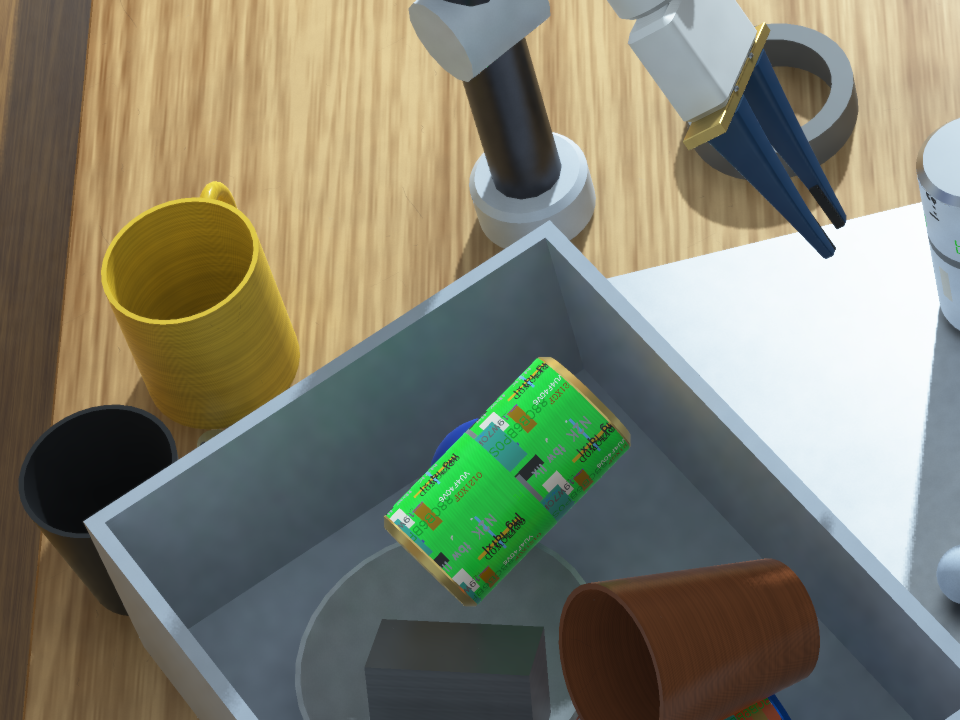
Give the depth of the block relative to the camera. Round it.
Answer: 2.0 meters
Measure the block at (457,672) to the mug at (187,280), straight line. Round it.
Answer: 0.4 meters
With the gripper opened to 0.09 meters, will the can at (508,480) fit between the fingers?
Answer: yes
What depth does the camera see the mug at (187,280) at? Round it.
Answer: 2.2 meters
